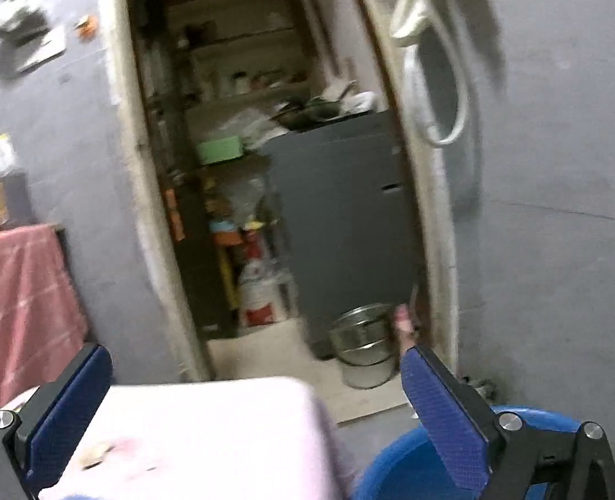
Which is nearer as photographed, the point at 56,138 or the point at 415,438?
the point at 415,438

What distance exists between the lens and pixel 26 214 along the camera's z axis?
583 mm

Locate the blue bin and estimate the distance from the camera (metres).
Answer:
(397, 496), 0.312 metres

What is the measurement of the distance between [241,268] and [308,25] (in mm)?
1518

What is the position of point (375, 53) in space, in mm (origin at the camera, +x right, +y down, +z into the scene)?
(215, -552, 868)

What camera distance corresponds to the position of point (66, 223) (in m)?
0.72

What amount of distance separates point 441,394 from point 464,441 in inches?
0.65

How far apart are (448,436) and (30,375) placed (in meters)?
0.69

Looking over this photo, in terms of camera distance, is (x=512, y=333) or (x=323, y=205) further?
(x=323, y=205)

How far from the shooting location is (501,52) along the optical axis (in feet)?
1.83

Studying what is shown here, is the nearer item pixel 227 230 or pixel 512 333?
pixel 512 333

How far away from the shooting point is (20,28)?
535mm

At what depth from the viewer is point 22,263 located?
51.6 centimetres

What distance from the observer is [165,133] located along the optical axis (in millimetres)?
1478

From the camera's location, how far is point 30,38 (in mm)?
592

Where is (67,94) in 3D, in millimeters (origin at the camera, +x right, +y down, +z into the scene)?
(-593, -400, 662)

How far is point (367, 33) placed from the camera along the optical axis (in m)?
0.87

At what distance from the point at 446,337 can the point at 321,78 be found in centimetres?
162.3
